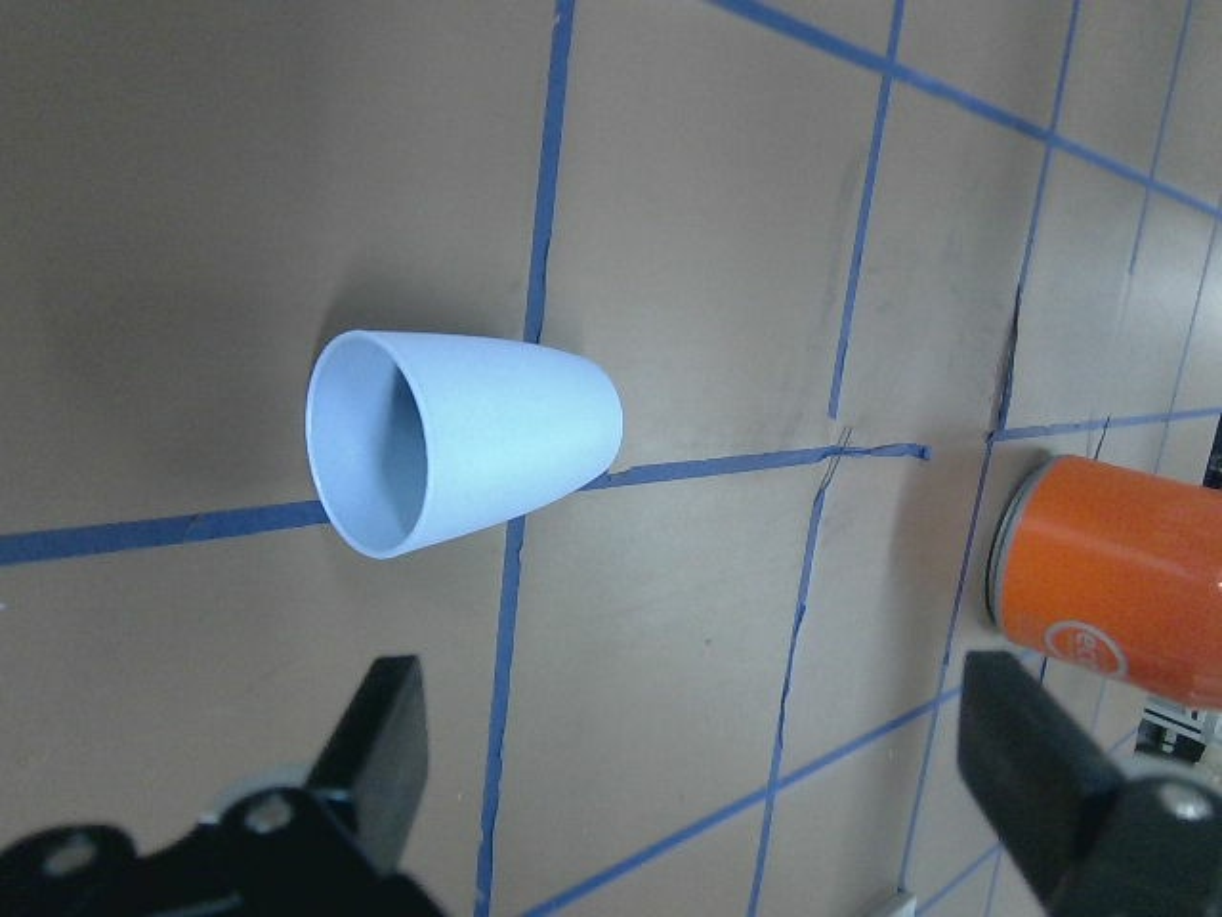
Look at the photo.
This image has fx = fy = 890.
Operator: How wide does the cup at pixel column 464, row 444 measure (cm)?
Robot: About 7cm
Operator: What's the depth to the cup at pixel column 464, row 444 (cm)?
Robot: About 29cm
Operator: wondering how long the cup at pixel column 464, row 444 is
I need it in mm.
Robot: About 121mm
